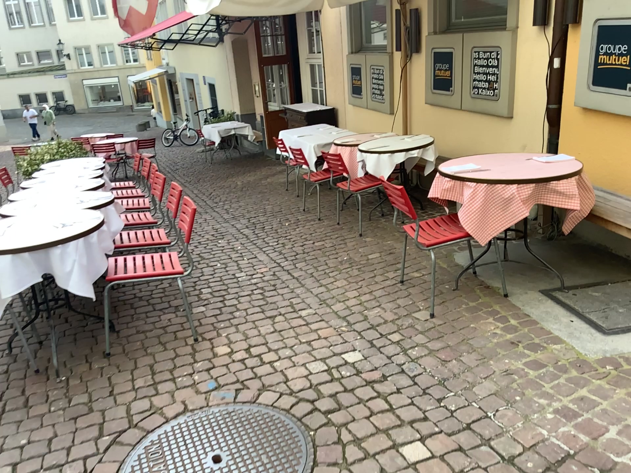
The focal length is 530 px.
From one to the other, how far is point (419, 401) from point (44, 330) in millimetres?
2357

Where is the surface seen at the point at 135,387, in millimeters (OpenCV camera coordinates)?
(-848, 730, 2553)

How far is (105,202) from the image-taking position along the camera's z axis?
3.57m

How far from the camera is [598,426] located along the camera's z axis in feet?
6.45

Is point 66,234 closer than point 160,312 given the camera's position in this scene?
Yes

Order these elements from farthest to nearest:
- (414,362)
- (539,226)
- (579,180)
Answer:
1. (539,226)
2. (579,180)
3. (414,362)

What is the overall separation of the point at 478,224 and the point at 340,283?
1101mm

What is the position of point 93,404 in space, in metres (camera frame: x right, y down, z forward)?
(-1.00, 0.78, 2.44)

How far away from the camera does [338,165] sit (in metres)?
4.74

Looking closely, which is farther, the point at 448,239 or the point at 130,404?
the point at 448,239

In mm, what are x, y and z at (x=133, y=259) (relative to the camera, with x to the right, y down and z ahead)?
(-1070, 133, 3176)

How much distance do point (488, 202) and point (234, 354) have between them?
1608mm

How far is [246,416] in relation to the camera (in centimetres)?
225

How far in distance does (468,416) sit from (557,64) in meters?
2.89

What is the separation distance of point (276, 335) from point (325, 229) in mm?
2125

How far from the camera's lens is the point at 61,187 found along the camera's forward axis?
4.09 metres

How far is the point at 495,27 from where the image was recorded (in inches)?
173

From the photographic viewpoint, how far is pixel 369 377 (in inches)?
97.2

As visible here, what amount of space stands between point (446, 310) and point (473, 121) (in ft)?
8.20

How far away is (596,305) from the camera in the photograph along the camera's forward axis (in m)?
2.88

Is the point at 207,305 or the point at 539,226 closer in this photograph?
the point at 207,305

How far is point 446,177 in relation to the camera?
3.09 meters

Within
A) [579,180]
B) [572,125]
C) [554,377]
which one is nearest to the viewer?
[554,377]
